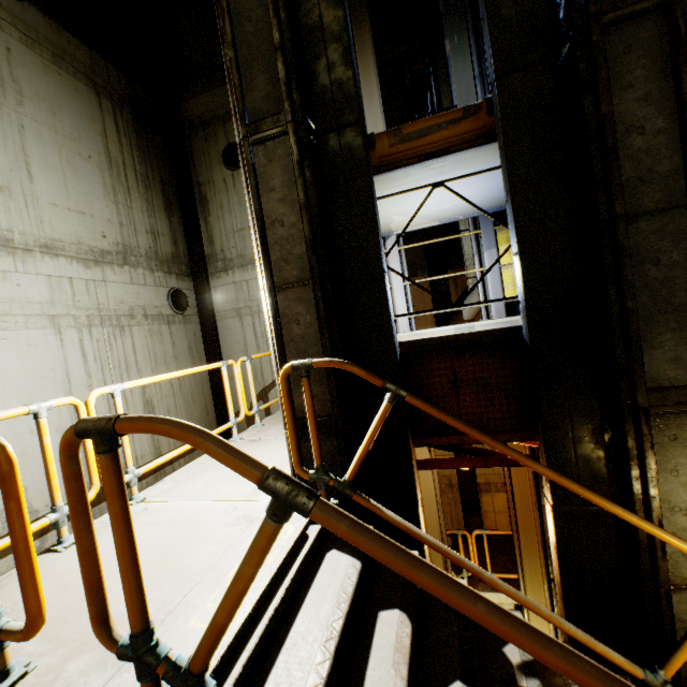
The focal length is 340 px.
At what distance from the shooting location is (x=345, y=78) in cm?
347

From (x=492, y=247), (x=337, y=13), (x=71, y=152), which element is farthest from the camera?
(x=71, y=152)

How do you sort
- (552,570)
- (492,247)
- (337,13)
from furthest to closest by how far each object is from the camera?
(552,570) > (492,247) > (337,13)

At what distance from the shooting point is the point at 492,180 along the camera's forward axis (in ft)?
15.6

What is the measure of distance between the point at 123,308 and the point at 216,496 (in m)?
6.95

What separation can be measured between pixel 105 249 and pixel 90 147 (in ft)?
8.24

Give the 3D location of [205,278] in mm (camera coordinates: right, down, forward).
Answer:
(-4474, -2106, 11141)

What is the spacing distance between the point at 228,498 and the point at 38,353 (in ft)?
19.1

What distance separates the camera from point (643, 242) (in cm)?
267

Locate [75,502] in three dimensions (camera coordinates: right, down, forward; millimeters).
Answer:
(-1197, 712, 1535)

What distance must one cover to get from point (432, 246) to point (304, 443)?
7399 mm

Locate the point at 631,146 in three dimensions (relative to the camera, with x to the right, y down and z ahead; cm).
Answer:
(222, -152, 264)

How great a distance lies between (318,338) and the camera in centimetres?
345

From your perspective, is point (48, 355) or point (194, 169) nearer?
point (48, 355)

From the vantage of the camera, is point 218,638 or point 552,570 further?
point 552,570

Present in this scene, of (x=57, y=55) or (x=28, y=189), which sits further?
(x=57, y=55)

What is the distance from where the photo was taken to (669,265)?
2.64 metres

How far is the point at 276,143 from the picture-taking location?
340 centimetres

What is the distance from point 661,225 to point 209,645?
3864 mm

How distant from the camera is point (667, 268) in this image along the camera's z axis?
2645 millimetres

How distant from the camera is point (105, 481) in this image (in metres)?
1.47

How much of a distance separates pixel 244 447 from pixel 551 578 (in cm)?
656

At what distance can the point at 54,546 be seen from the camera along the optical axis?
10.2 feet
